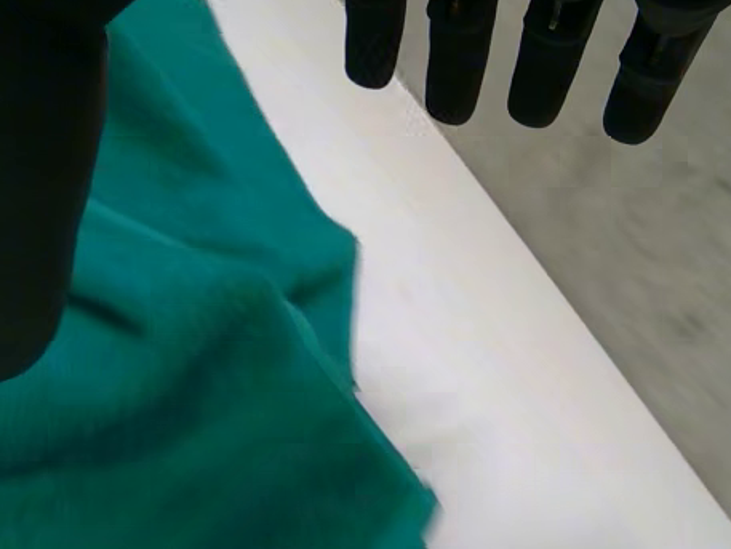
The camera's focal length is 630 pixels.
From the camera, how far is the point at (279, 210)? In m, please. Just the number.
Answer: 0.390
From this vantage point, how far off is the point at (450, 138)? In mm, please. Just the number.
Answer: 718
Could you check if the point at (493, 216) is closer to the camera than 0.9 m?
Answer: yes
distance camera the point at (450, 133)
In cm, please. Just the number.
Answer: 71.7
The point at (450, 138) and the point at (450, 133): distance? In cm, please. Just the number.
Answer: 0.5
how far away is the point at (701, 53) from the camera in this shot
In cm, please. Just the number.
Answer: 55.1
